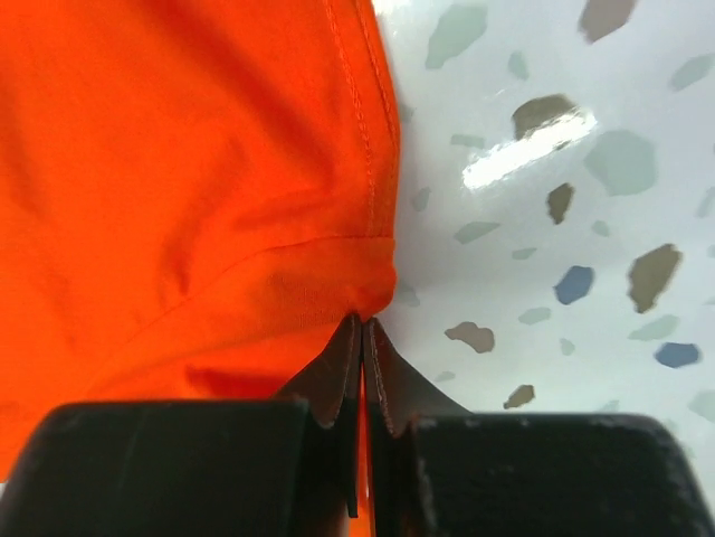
Looking through the camera, the point at <444, 358> is about 18 centimetres away.
Between the point at <698, 159> and the point at <112, 371>, the one lying at greater depth is the point at <112, 371>.
The camera depth at the point at <345, 159> is 14 centimetres.
The segment joining the point at <249, 304> and the point at <444, 358> has a length of 8 centimetres.
The camera depth at the point at <86, 270> is 17 centimetres.
The camera sees the point at <249, 304> at a depth of 16 centimetres.
The point at <27, 50> lies at roughly 14 centimetres from the camera.
In the real scene, the point at <86, 270> and the point at <112, 371> are separated by 5 centimetres, point to point.
